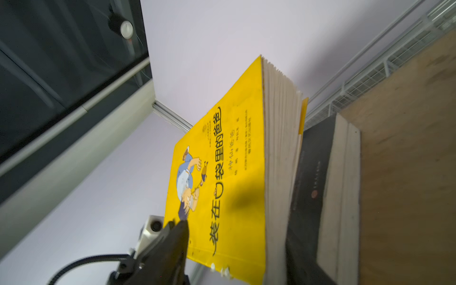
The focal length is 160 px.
lateral and vertical fingertip move to the yellow cover near column 217, row 167:
0.9 centimeters to the left, 0.4 centimeters up
fingertip advance needed to reach the yellow cover near column 217, row 167:
5.0 centimeters
